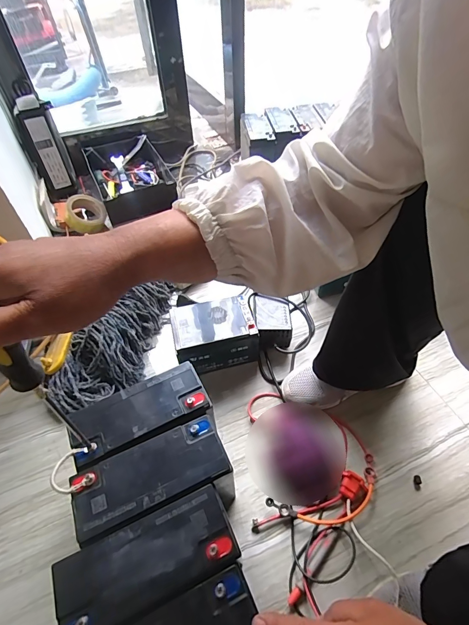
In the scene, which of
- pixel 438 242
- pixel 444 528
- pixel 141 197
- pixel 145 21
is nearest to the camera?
pixel 438 242

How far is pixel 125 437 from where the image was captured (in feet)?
1.357

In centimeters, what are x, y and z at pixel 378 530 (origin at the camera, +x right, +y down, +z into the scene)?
(20.8, 31.6, 48.8)

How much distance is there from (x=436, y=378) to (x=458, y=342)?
40.2 centimetres

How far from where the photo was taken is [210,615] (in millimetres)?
309

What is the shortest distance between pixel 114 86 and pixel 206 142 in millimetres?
1328

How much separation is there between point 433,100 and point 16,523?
0.701 metres

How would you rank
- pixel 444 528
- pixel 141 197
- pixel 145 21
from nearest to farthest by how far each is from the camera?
1. pixel 444 528
2. pixel 141 197
3. pixel 145 21

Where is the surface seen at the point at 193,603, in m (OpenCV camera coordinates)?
(-0.039, 0.272, 0.315)

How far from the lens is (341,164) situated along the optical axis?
269 mm

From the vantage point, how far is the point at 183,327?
617 mm

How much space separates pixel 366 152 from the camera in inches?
9.84

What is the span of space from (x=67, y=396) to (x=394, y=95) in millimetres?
630

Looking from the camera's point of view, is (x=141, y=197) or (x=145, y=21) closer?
(x=141, y=197)

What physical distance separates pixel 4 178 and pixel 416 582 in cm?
123.1

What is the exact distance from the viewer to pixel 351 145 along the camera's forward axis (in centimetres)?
25.9

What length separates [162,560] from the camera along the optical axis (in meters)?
0.335

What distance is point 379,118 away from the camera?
23.5 cm

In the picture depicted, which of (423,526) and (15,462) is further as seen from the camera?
(15,462)

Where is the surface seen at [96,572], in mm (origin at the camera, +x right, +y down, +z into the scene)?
(-135, 255, 331)

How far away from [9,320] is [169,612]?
0.994 ft

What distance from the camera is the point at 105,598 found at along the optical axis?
318 millimetres

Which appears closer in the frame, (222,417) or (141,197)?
(222,417)
